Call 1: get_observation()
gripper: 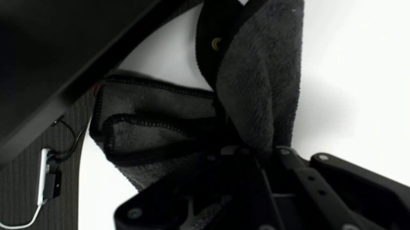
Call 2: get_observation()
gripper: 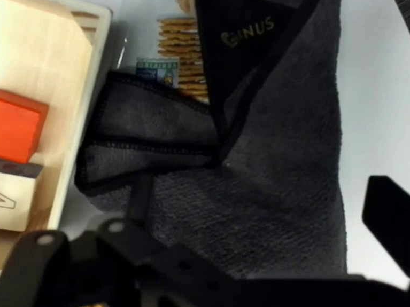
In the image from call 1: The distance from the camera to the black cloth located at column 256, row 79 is 12.6cm.
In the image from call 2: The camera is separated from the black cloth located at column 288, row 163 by 17.6cm.
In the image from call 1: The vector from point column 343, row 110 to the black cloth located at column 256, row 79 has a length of 9.3cm.
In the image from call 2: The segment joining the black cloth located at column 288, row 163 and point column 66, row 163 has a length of 10.1cm.
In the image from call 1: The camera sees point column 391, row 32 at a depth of 17.6cm.
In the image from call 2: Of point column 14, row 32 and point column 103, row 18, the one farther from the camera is point column 14, row 32.
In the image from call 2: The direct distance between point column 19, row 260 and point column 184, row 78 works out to 16.1cm.
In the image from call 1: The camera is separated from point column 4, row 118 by 9.8cm.
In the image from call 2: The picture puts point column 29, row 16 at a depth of 21.3cm.
